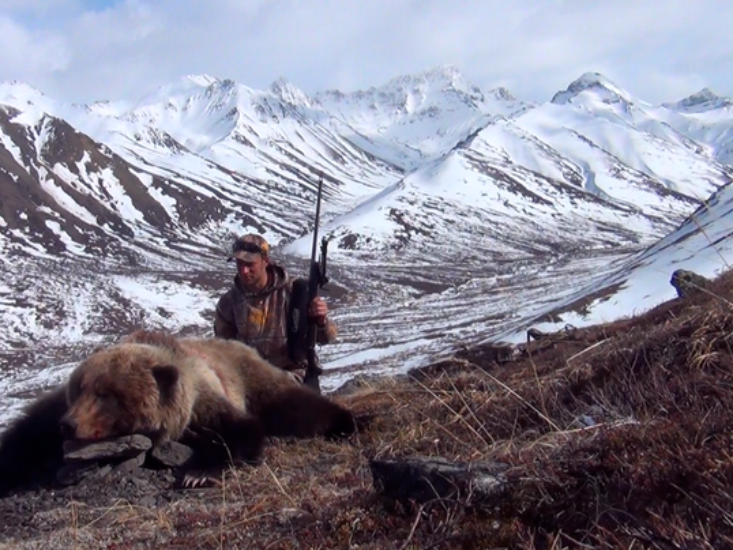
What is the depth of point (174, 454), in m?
4.898
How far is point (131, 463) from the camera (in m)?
4.717
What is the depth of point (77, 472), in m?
4.703
